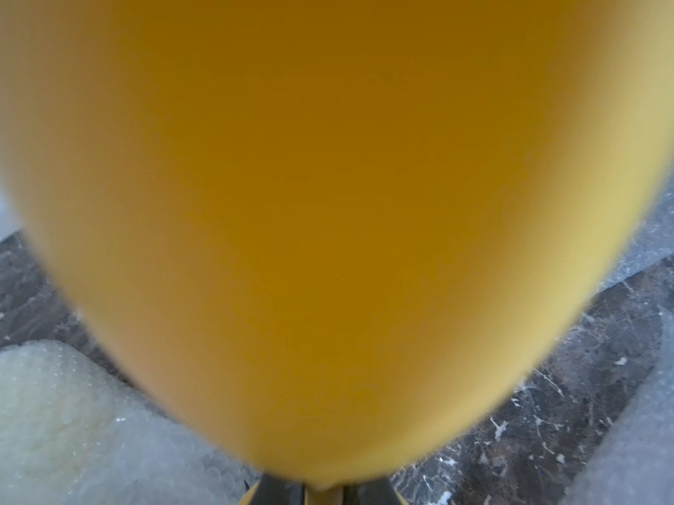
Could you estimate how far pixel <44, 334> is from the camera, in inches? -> Approximately 10.5 in
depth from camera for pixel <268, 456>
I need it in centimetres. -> Approximately 6.3 cm
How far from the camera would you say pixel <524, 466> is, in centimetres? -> Approximately 19.0 cm
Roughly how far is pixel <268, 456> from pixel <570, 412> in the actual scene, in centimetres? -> Approximately 23.2 cm
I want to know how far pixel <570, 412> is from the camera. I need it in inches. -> Approximately 8.0 in
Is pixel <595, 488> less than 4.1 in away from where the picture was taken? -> No
